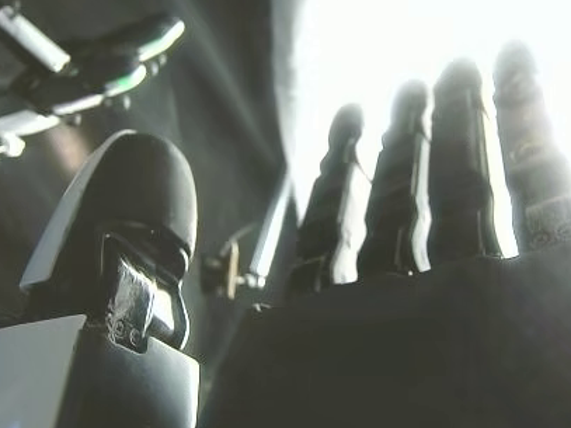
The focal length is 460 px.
### How far away from the viewer does the surface at (148, 115) sit (millimetres)? Leave out the unit.
617

### how far away is the surface at (369, 47) from the surface at (148, 115)
Use millimetres. Leave out the unit.
313

### what depth is the surface at (225, 21) at
Use millimetres. Leave out the unit.
552

### Based on this photo, what's the distance between the surface at (211, 198) and the surface at (212, 218) (millimetres)? Leave out the unit.
33

### I'm trying to tell which is farther from the camera, the surface at (369, 47) or the surface at (211, 198).
surface at (211, 198)

### Camera distance of the surface at (296, 169) (millimetres)? Leave out the unit.
643

